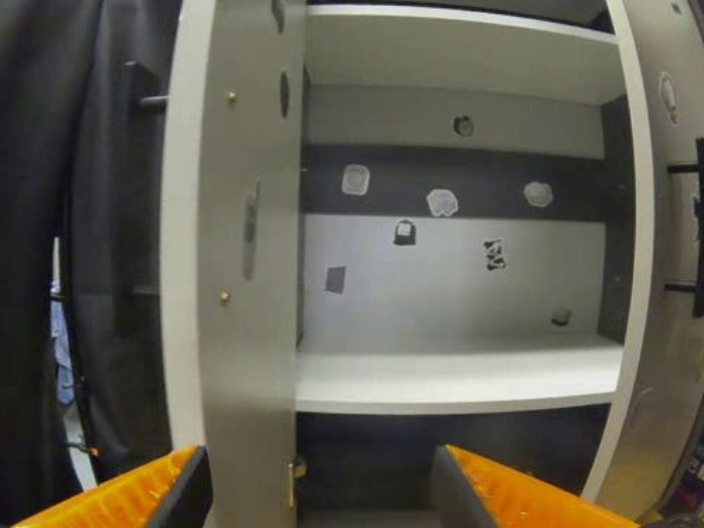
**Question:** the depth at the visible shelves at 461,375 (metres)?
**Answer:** The camera sees the visible shelves at 461,375 at a depth of 0.454 metres.

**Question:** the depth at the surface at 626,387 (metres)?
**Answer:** The camera sees the surface at 626,387 at a depth of 0.399 metres.

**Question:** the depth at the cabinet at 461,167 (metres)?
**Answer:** The camera sees the cabinet at 461,167 at a depth of 0.651 metres.

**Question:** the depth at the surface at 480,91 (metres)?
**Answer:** The camera sees the surface at 480,91 at a depth of 0.636 metres.

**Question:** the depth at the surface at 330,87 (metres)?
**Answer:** The camera sees the surface at 330,87 at a depth of 0.642 metres.

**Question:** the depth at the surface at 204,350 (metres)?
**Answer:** The camera sees the surface at 204,350 at a depth of 0.164 metres.

